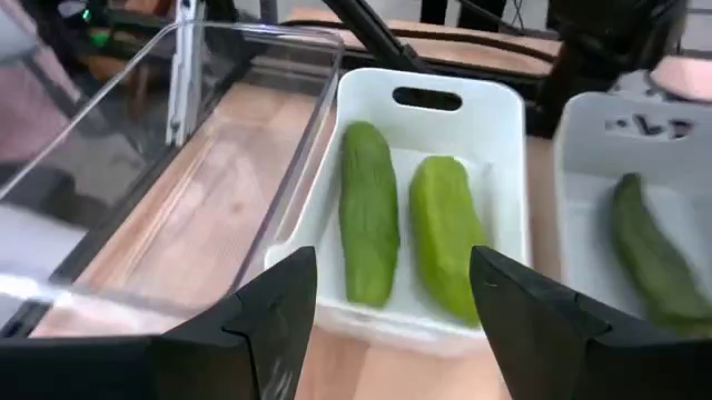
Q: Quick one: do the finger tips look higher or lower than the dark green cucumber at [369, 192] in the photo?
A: Lower
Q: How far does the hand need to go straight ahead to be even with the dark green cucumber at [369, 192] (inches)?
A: 6.1
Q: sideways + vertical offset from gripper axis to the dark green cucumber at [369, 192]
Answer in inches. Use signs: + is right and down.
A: -0.2, 1.2
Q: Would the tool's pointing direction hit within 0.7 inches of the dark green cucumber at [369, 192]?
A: No
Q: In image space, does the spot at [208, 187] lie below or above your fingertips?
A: Above
